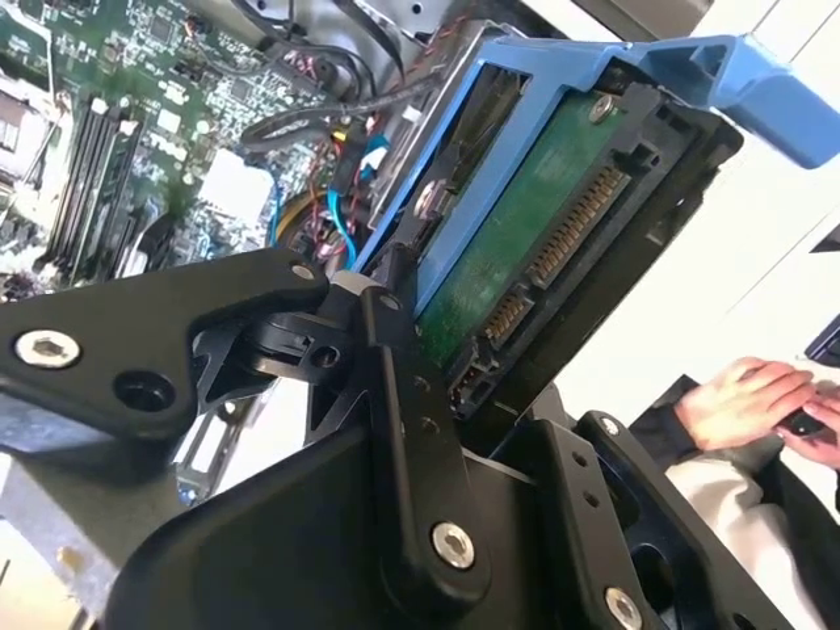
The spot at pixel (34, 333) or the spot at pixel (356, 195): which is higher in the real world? spot at pixel (34, 333)
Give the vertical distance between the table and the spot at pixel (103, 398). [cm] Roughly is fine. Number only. 34
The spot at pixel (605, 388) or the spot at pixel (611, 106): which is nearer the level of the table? spot at pixel (605, 388)
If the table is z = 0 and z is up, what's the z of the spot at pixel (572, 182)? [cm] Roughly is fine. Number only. 29
